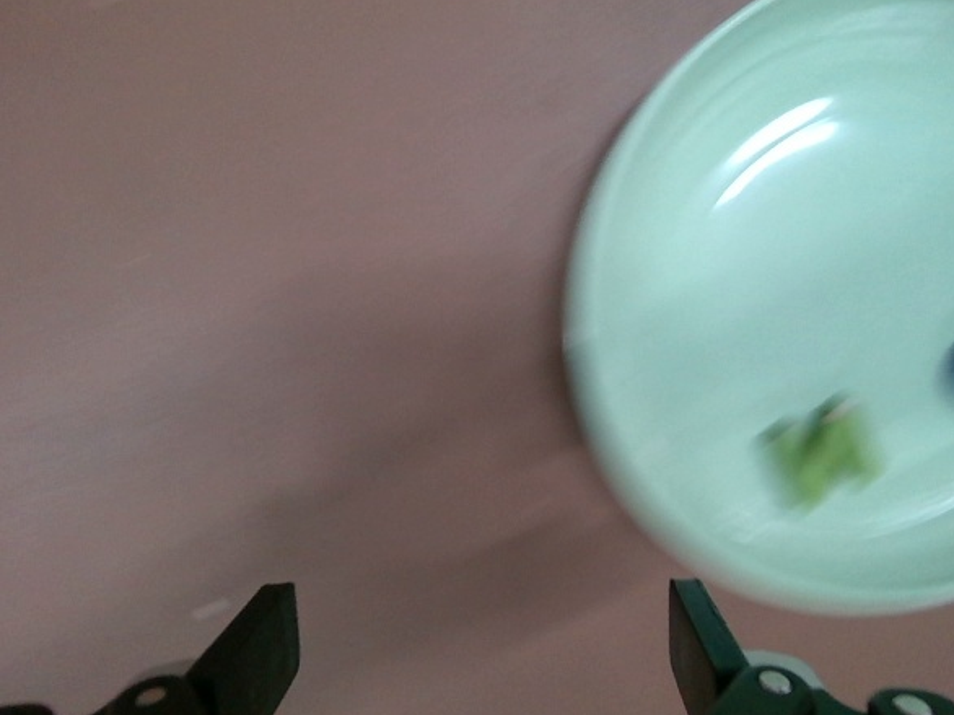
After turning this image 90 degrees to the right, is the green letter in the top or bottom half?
Bottom.
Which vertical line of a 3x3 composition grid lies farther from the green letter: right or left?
Left.
